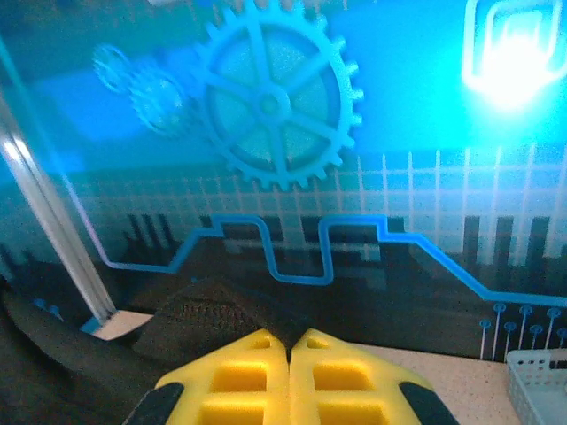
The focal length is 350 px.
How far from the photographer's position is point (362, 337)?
2.290 feet

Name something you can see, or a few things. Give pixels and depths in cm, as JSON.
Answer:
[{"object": "pale blue basket", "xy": [539, 381], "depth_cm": 52.9}]

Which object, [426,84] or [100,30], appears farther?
[100,30]

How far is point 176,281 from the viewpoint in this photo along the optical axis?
0.820m

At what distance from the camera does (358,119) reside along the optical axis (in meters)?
0.502

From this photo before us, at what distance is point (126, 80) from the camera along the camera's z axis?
0.603 metres

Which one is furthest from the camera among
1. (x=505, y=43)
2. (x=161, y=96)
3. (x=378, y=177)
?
(x=161, y=96)

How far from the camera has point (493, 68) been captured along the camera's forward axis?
416 millimetres

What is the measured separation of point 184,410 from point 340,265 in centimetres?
59.4

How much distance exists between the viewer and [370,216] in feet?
1.868

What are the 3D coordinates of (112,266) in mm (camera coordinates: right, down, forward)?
(-440, 128, 883)

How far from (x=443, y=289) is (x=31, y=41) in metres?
0.861

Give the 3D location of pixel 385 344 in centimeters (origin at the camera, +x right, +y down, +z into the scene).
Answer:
(20.1, 25.7, 68.8)

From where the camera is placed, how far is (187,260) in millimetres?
773

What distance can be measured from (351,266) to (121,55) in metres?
0.541

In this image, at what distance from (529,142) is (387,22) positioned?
0.780 feet

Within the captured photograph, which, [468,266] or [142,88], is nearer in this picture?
[468,266]

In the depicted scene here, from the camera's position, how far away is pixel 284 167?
0.583 meters
